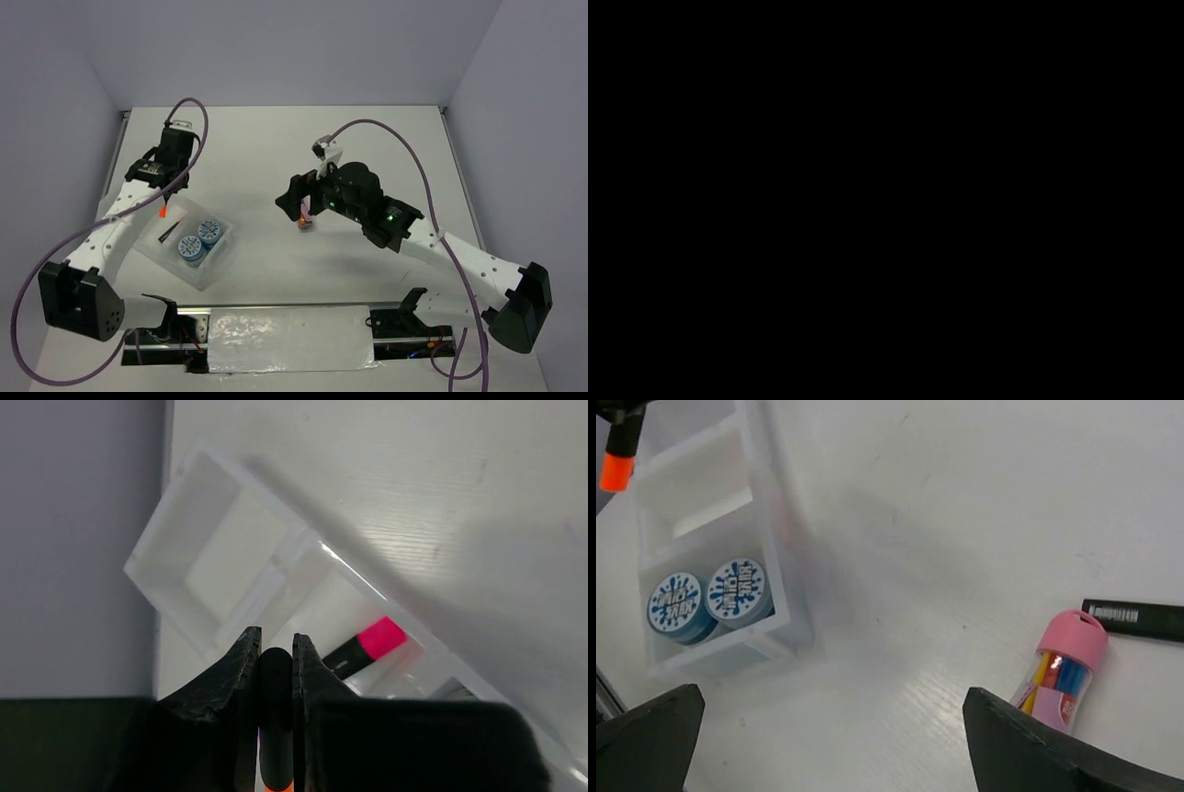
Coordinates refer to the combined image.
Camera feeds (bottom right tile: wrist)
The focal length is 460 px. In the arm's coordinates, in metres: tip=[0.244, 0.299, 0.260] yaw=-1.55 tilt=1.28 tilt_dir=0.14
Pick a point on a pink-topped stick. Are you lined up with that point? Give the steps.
Pink-topped stick: pixel (1065, 665)
Where the gripper would land if lowered vertically: (953, 773)
Offset right in the picture ~ 0.089 m
Offset up in the picture ~ 0.066 m
Picture right, in the arm's axes = (cos(yaw), sin(yaw)) = (cos(-1.55), sin(-1.55)) = (0.021, -1.000)
Picture up, in the arm's axes = (-sin(yaw), cos(yaw)) = (1.000, 0.021)
Move = offset right * picture right + offset up * picture up = 0.089 * (0.021, -1.000) + 0.066 * (1.000, 0.021) = (0.068, -0.088) m
Target = tip + move = (0.244, 0.299) + (0.068, -0.088) = (0.312, 0.211) m
Length of the move = sqrt(0.068**2 + (-0.088)**2) = 0.111 m
Lined up (within 0.02 m)? 0.111 >= 0.02, so no
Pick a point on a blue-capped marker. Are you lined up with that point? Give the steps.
Blue-capped marker: pixel (1155, 618)
Where the gripper would land if lowered vertically: (953, 773)
Offset right in the picture ~ 0.156 m
Offset up in the picture ~ 0.102 m
Picture right, in the arm's axes = (cos(yaw), sin(yaw)) = (cos(-1.55), sin(-1.55)) = (0.021, -1.000)
Picture up, in the arm's axes = (-sin(yaw), cos(yaw)) = (1.000, 0.021)
Move = offset right * picture right + offset up * picture up = 0.156 * (0.021, -1.000) + 0.102 * (1.000, 0.021) = (0.105, -0.154) m
Target = tip + move = (0.244, 0.299) + (0.105, -0.154) = (0.349, 0.145) m
Length of the move = sqrt(0.105**2 + (-0.154)**2) = 0.186 m
Lined up (within 0.02 m)? 0.186 >= 0.02, so no
